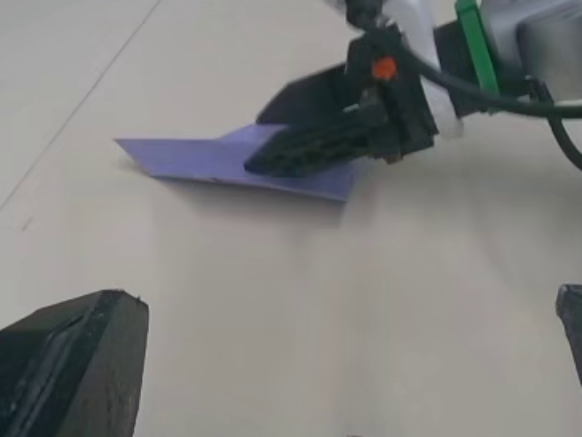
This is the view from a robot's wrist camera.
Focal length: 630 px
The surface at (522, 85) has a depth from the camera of 292 millimeters.
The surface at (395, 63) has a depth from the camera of 282 millimeters.
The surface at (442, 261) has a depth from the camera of 317 millimeters.
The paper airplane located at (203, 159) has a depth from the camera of 355 millimeters.
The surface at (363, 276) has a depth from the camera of 311 millimeters.
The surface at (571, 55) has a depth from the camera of 277 millimeters.
